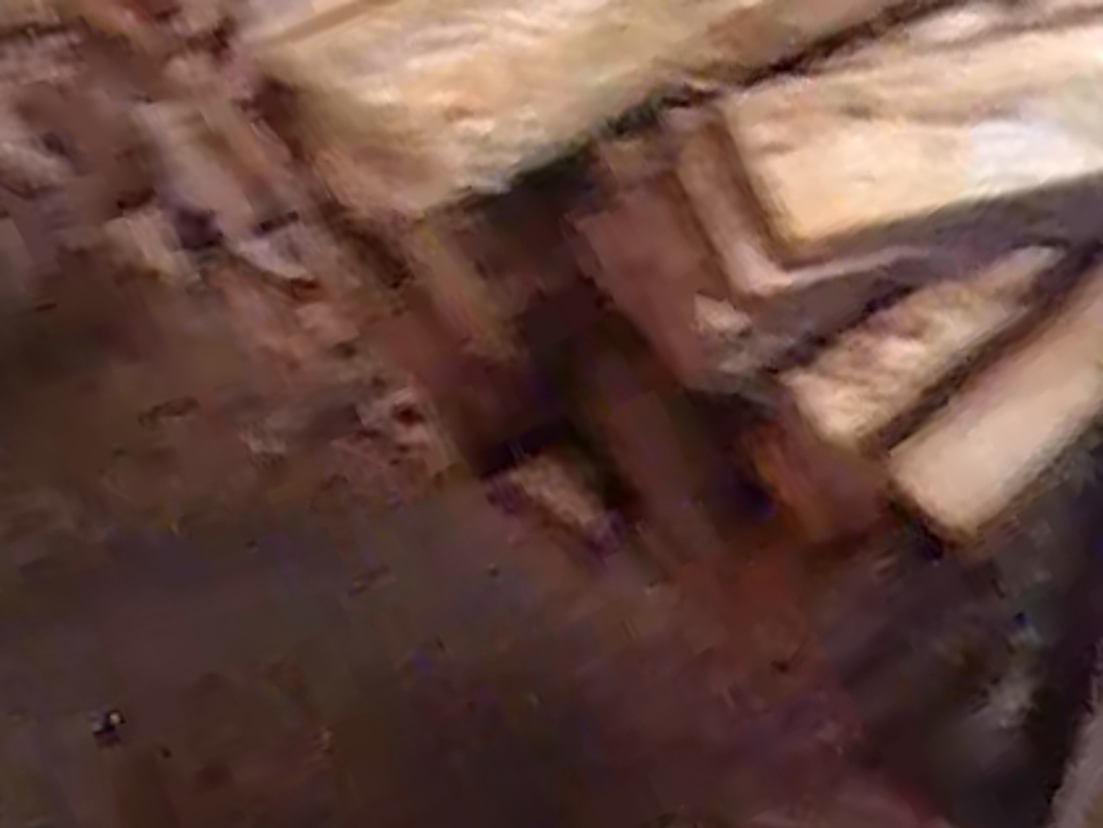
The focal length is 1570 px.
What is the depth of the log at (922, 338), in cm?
112.2
